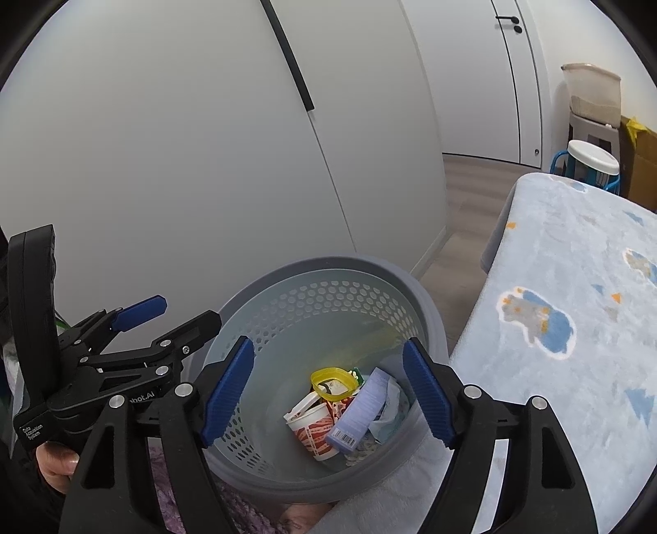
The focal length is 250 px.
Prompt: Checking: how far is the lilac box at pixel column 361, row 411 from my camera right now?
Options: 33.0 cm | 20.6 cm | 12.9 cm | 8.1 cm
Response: 33.0 cm

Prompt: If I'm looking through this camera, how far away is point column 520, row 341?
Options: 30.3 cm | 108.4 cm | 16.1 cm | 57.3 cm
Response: 16.1 cm

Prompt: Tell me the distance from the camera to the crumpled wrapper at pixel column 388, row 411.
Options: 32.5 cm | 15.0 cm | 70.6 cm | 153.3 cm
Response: 32.5 cm

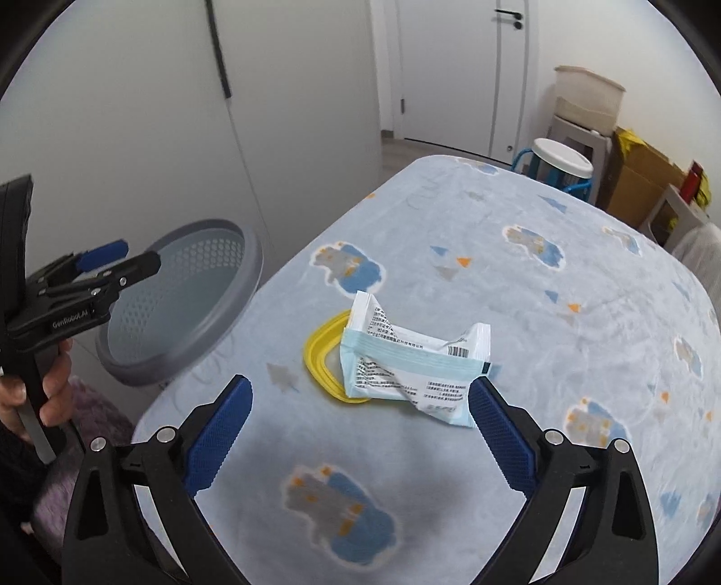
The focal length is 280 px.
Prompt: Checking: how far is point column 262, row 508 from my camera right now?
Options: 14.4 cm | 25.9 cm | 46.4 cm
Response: 14.4 cm

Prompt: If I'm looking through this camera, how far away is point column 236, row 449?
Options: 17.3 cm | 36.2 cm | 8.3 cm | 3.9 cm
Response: 17.3 cm

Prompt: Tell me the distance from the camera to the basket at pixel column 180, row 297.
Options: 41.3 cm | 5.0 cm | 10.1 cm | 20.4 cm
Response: 41.3 cm

